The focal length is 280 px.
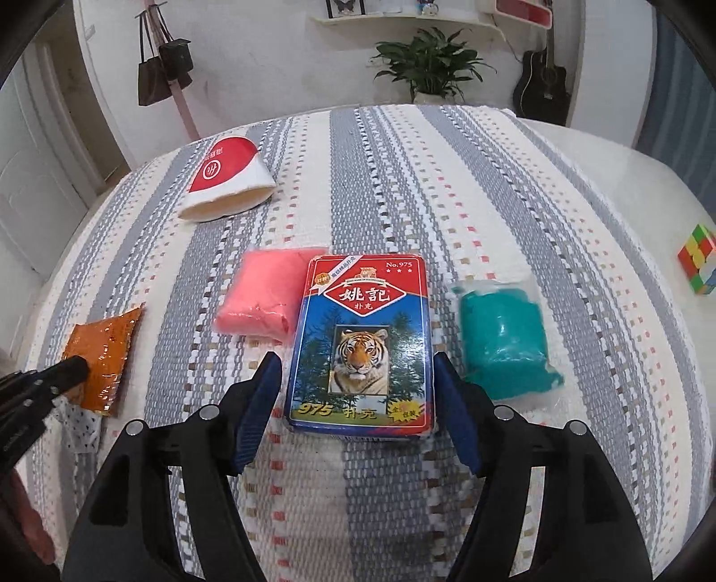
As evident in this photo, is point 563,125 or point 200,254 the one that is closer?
point 200,254

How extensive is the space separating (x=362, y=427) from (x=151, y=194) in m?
0.37

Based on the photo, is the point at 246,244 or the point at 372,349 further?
the point at 246,244

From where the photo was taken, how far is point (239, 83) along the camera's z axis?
3.469 feet

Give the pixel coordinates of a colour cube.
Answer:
(697,256)

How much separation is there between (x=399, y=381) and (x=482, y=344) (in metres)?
0.04

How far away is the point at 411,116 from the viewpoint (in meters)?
0.30

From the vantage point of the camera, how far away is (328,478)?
0.10 meters

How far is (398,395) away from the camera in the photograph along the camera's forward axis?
100mm

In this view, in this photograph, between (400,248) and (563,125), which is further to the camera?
(563,125)

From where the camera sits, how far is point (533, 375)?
0.310 ft

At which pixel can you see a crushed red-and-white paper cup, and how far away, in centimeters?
(229,183), 19.8 centimeters

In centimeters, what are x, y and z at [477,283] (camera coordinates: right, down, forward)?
(6.8, -0.5, 14.9)

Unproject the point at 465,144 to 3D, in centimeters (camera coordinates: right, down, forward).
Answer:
(11.3, -15.5, 24.7)

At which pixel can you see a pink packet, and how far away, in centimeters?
(263, 297), 12.8 centimeters

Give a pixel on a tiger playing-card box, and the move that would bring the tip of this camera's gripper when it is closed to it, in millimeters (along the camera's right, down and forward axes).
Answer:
[365,341], offset (2, -15, -14)

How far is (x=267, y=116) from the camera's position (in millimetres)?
1251

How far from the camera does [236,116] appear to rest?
1209 millimetres

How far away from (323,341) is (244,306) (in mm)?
44

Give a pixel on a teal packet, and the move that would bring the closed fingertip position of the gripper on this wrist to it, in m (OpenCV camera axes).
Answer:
(504, 333), offset (0.058, -0.019, -0.028)

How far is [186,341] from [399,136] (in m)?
0.27

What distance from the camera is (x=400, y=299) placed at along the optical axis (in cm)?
12.6
